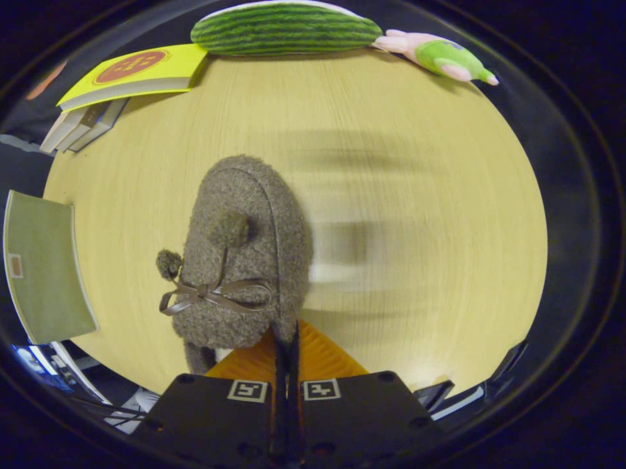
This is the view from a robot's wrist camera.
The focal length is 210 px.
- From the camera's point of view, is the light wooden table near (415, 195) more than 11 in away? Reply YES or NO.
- NO
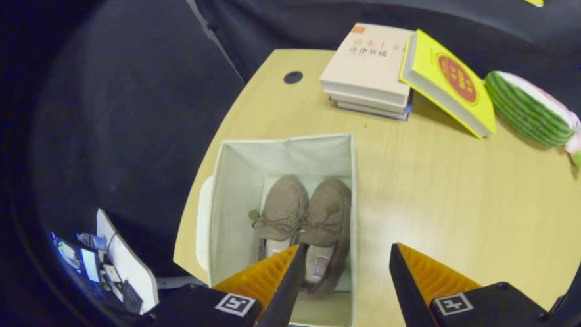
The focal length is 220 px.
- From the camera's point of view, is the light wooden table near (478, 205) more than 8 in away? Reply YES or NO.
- YES
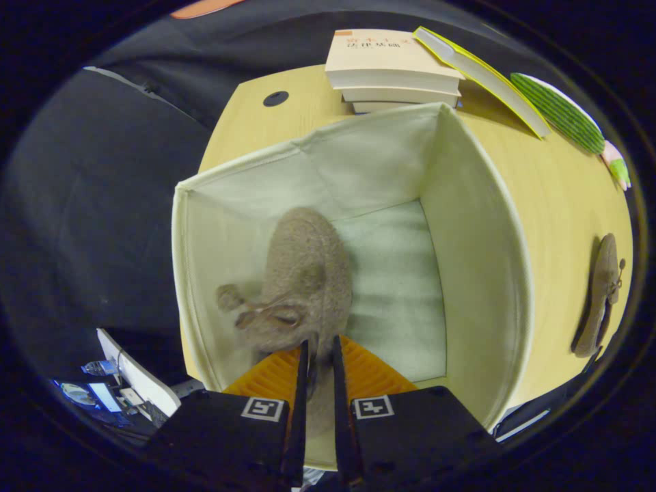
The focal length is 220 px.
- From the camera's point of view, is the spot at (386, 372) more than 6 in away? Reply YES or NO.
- NO
